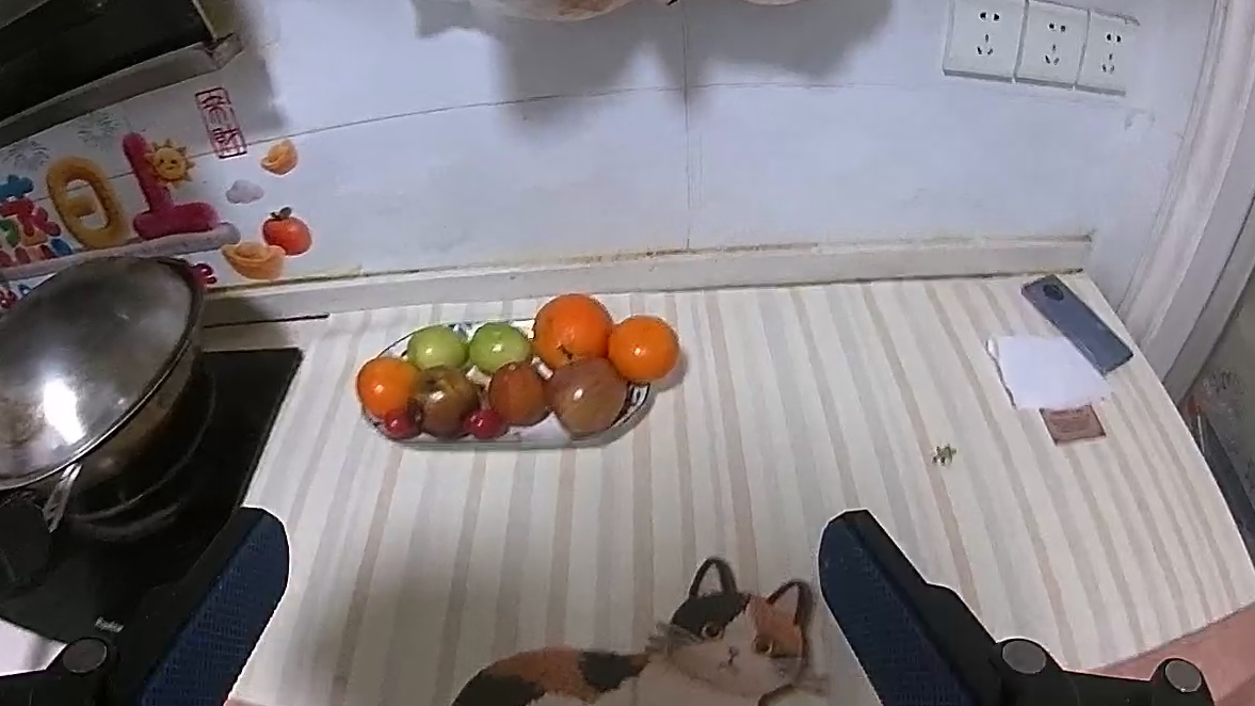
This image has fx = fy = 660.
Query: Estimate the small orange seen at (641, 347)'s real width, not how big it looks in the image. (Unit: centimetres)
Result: 6.1 centimetres
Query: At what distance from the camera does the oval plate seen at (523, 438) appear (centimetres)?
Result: 57.6 centimetres
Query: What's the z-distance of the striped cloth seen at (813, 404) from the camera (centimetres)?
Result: 57.1 centimetres
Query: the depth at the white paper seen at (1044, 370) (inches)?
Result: 21.5 inches
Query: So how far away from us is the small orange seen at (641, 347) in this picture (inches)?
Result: 21.9 inches
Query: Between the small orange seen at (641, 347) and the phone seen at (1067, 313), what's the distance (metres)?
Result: 0.527 metres
